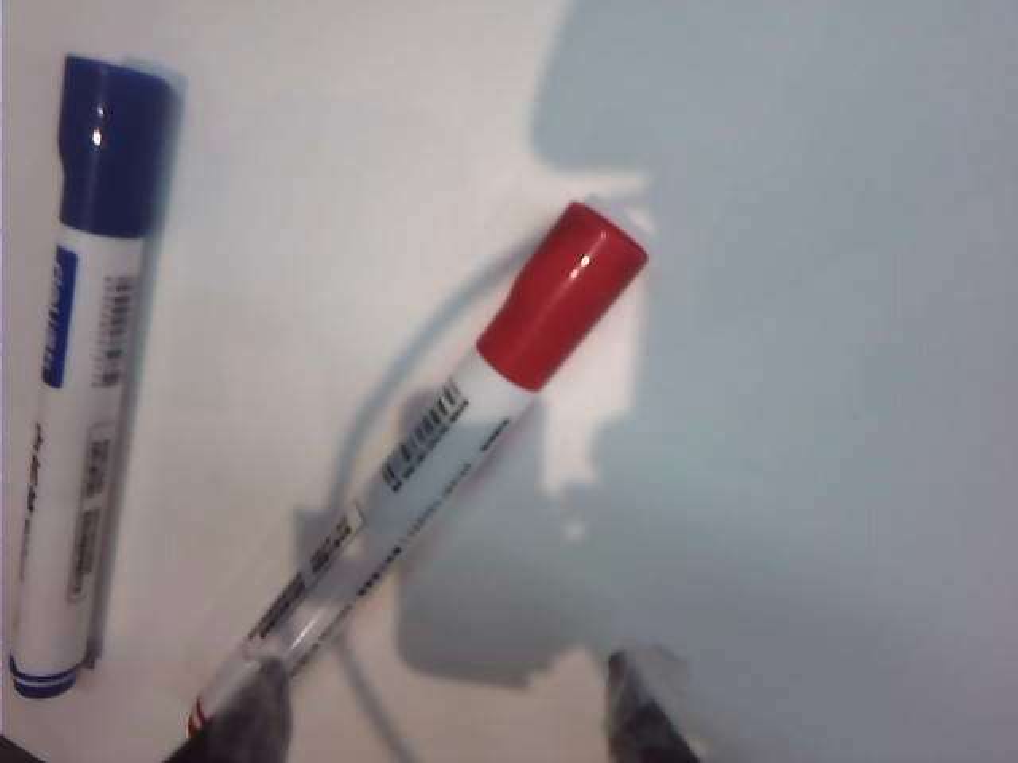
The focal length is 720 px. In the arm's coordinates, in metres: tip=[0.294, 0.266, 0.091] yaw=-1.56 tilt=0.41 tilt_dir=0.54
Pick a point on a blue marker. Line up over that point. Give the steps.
Blue marker: pixel (115, 112)
Spot straight below the gripper: (534, 515)
Gap right in the image: about -0.076 m
Gap up in the image: about 0.076 m
Image right, in the arm's axes = (cos(yaw), sin(yaw)) = (cos(-1.56), sin(-1.56)) = (0.011, -1.000)
Image up, in the arm's axes = (-sin(yaw), cos(yaw)) = (1.000, 0.011)
Move = gap right * image right + gap up * image up = -0.076 * (0.011, -1.000) + 0.076 * (1.000, 0.011) = (0.075, 0.077) m
New position = tip + move = (0.294, 0.266) + (0.075, 0.077) = (0.369, 0.343) m
Length of the move = sqrt(0.075^2 + 0.077^2) = 0.107 m
Lined up to begin with (within 0.02 m)? 0.107 >= 0.02, so no
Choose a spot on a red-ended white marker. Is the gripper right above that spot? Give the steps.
Red-ended white marker: pixel (584, 261)
Spot straight below the gripper: (534, 515)
Gap right in the image: about 0.011 m
Gap up in the image: about 0.051 m
Image right, in the arm's axes = (cos(yaw), sin(yaw)) = (cos(-1.56), sin(-1.56)) = (0.011, -1.000)
Image up, in the arm's axes = (-sin(yaw), cos(yaw)) = (1.000, 0.011)
Move = gap right * image right + gap up * image up = 0.011 * (0.011, -1.000) + 0.051 * (1.000, 0.011) = (0.051, -0.010) m
New position = tip + move = (0.294, 0.266) + (0.051, -0.010) = (0.345, 0.256) m
Length of the move = sqrt(0.051^2 + (-0.010)^2) = 0.052 m
Lined up (within 0.02 m)? 0.052 >= 0.02, so no
